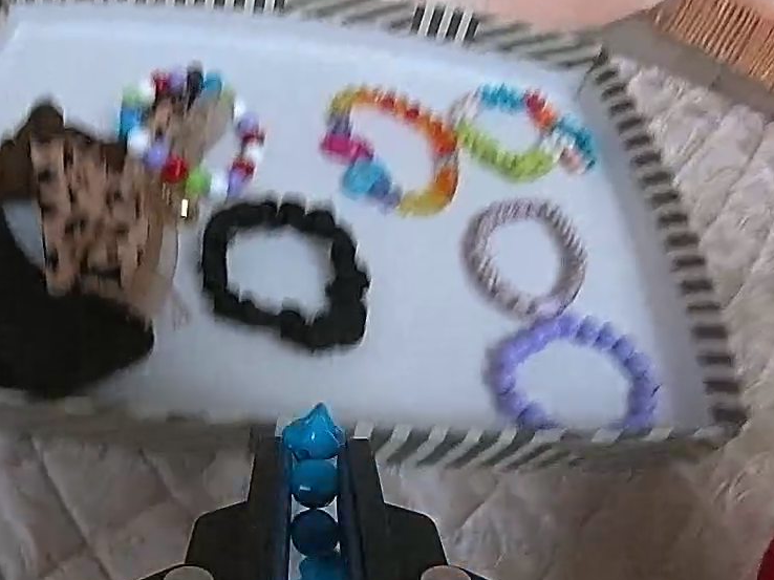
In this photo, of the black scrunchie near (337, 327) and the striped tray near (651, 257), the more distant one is the striped tray.
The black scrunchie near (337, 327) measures 2.4 in across.
